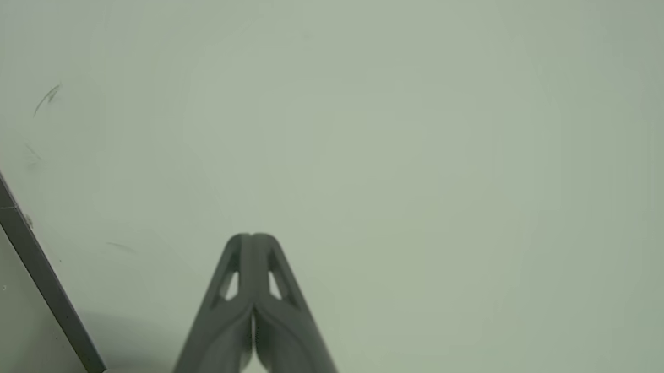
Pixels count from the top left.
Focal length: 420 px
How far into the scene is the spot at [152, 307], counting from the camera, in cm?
68.4 cm
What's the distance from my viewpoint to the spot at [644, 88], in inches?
21.2 in
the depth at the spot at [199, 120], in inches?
20.4 in
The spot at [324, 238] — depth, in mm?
633 mm
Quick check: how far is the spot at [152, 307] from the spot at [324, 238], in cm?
33.6 cm
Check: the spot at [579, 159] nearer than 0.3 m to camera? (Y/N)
N
